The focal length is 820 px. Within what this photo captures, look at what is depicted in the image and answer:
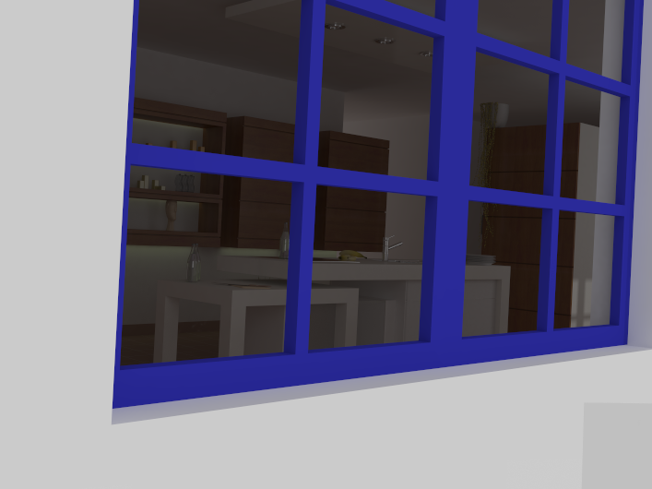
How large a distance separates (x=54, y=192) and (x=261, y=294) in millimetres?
3557

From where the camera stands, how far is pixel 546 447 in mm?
1912

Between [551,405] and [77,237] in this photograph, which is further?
[551,405]

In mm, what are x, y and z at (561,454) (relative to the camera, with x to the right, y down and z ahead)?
(554, 494, 1960)

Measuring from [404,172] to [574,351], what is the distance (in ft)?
27.3

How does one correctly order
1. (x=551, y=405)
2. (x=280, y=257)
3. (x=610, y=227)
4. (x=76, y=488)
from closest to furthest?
(x=76, y=488) < (x=551, y=405) < (x=610, y=227) < (x=280, y=257)

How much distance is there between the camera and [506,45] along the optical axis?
188 cm

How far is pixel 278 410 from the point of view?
1323mm

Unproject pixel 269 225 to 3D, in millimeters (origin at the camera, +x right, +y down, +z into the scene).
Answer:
(-528, -178, 7640)

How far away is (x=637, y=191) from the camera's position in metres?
2.35

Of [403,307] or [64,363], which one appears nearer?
[64,363]

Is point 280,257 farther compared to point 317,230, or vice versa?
point 317,230

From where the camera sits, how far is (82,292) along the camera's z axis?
1069 millimetres

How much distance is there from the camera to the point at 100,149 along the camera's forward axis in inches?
42.4

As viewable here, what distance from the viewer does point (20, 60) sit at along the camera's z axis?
0.99 meters

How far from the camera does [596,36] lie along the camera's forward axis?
5947 millimetres

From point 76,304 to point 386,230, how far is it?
31.4 ft

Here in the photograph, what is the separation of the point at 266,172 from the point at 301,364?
0.35 metres

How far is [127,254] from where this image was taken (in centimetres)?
701

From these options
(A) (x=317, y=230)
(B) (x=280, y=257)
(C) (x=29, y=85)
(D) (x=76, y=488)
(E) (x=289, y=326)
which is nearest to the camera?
(C) (x=29, y=85)

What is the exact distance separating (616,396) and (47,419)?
5.15 ft

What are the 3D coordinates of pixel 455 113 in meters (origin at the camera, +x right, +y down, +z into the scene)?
(0.28, -0.28, 1.75)

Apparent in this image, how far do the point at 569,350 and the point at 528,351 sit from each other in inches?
7.6
